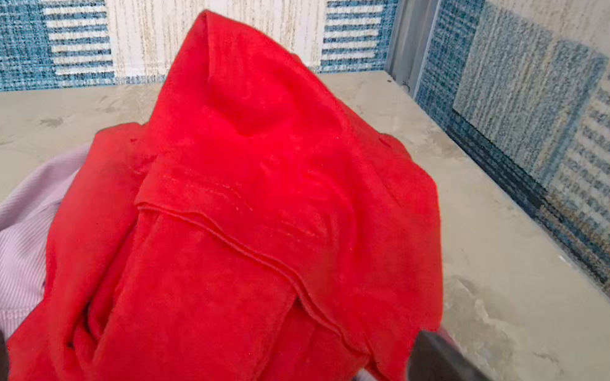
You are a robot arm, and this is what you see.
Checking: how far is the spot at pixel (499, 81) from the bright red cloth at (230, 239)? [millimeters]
about 371 millimeters

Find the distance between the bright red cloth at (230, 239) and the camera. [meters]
about 0.137 meters

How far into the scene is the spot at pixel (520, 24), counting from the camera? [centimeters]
about 39.8 centimeters

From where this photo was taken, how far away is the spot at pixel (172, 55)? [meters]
about 0.462 meters

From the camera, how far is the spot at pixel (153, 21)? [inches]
about 17.0 inches

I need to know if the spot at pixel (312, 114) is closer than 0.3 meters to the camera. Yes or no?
yes

